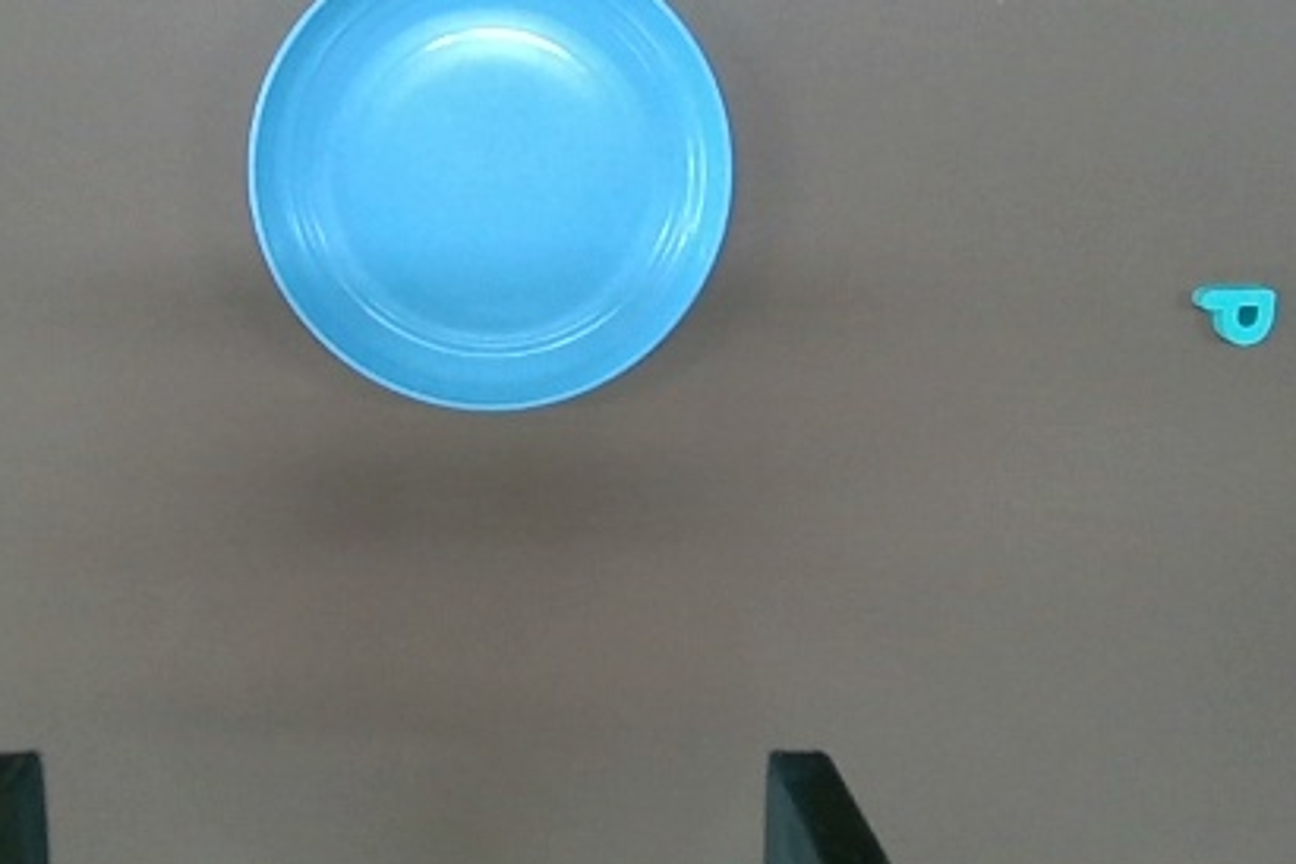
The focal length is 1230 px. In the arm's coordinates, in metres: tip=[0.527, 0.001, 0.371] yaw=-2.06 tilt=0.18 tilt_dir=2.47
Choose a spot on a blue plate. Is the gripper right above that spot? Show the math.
Blue plate: at (493, 121)
Spot straight below the gripper: (490, 233)
Gap right in the image ≈ 0.002 m
Gap up in the image ≈ 0.047 m
Image right, in the arm's axes = (cos(yaw), sin(yaw)) = (cos(-2.06), sin(-2.06)) = (-0.470, -0.883)
Image up, in the arm's axes = (-sin(yaw), cos(yaw)) = (0.883, -0.470)
Move = gap right · image right + gap up · image up = 0.002 · (-0.470, -0.883) + 0.047 · (0.883, -0.470) = (0.041, -0.024) m
Goal = tip + move = (0.527, 0.001) + (0.041, -0.024) = (0.568, -0.023) m
Distance to move = √(0.041² + (-0.024)²) = 0.048 m
Lined up (within 0.02 m)? 0.048 ≥ 0.02, so no
